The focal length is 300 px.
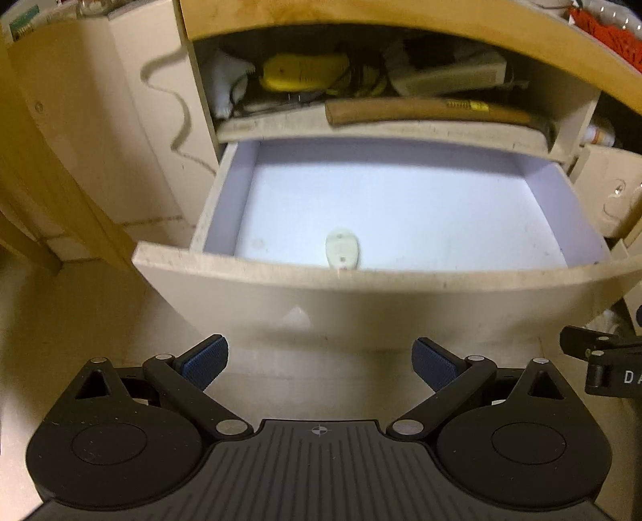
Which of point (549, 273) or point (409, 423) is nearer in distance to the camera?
point (409, 423)

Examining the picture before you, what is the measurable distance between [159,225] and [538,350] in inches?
22.87

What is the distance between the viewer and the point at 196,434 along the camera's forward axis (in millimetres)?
56

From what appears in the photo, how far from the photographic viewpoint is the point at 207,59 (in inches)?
10.13

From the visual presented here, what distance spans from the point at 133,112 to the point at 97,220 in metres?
0.122

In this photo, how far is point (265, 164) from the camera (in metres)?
0.384

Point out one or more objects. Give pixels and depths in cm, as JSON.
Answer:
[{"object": "pulled-out drawer", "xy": [360, 281], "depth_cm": 18.1}, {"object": "wooden-handled hammer", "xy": [433, 111], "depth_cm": 27.7}, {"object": "open shelf", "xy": [385, 125], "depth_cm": 28.4}]

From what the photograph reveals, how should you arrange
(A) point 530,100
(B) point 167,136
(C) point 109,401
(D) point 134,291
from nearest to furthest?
(C) point 109,401 → (B) point 167,136 → (A) point 530,100 → (D) point 134,291

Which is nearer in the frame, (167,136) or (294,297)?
(294,297)

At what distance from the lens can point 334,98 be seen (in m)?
0.310

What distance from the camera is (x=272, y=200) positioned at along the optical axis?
347mm

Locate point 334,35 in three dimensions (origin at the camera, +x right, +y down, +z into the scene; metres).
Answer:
(0.020, -0.293, 0.285)

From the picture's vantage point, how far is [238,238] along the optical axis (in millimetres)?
317

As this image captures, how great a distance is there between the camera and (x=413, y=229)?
31.6cm

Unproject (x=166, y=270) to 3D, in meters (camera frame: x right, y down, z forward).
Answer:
(-0.093, 0.000, 0.167)

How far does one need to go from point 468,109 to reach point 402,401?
1.131ft

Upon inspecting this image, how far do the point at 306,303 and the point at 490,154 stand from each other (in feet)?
1.316

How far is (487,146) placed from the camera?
0.283m
